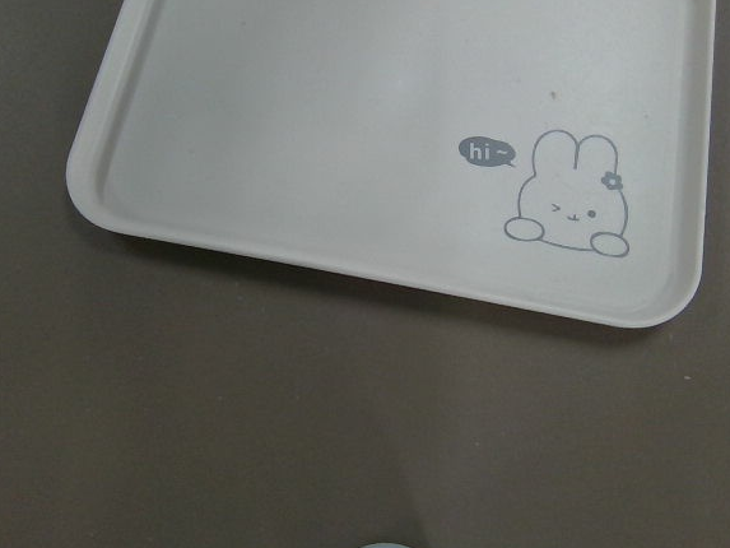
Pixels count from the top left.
Q1. What's the distance from my viewpoint to the surface at 414,447, in metres?
A1. 0.265 meters

Q2. Checking: how far is the surface at 17,479 from my camera right now, in metres?
A2. 0.264 meters

Q3. what is distance of the surface at 193,126 to the camera
Answer in metres.
A3. 0.306 meters

